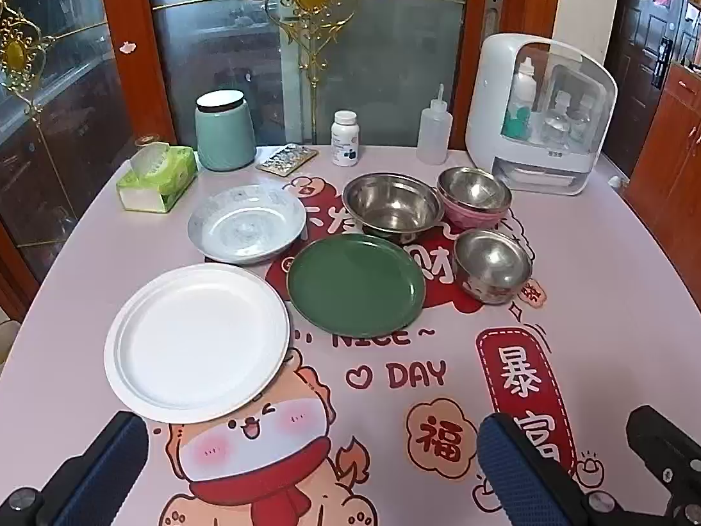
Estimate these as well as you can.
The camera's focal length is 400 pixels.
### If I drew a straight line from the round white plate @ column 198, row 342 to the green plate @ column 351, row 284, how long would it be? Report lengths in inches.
8.1 inches

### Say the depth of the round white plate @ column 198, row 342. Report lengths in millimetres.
462 millimetres

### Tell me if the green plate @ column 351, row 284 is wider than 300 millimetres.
Nope

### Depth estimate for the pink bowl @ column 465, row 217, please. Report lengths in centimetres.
54.4 centimetres

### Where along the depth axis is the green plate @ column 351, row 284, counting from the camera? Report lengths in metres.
0.510 metres

